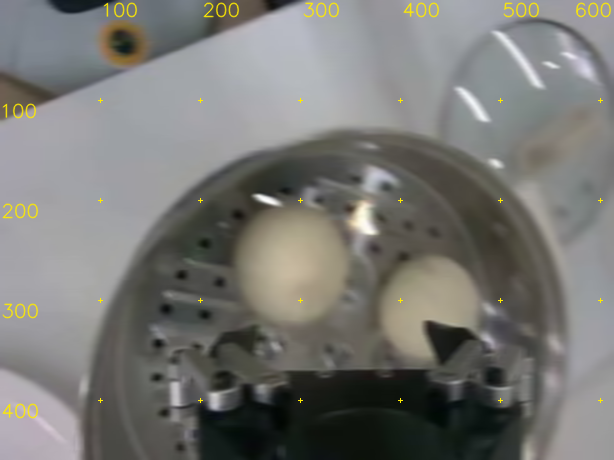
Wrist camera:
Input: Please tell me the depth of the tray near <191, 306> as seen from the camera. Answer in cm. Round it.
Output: approximately 27 cm
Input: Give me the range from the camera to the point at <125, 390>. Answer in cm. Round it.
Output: approximately 26 cm
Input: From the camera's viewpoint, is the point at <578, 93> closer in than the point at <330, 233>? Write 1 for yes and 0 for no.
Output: 0
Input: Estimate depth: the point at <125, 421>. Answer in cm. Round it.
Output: approximately 26 cm
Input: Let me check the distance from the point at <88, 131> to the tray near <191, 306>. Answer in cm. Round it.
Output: approximately 22 cm
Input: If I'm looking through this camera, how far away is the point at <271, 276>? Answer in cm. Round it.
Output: approximately 24 cm
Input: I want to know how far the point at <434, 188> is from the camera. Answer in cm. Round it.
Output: approximately 31 cm
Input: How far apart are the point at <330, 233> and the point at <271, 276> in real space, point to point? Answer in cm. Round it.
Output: approximately 5 cm
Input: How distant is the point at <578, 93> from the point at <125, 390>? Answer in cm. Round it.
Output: approximately 62 cm
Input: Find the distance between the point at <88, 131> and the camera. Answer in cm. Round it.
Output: approximately 38 cm
